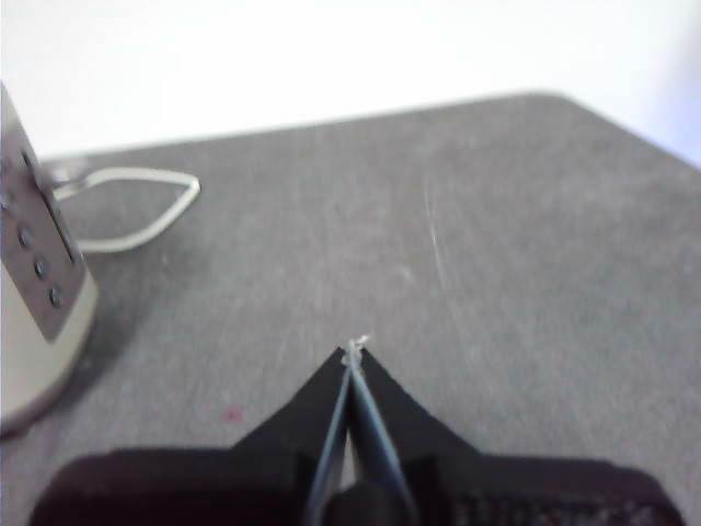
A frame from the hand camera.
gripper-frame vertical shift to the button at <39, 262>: Down by 0.03 m.
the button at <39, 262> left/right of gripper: Left.
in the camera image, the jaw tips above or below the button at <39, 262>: Below.
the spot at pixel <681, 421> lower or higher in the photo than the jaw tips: Lower.
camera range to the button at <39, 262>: 0.29 m.
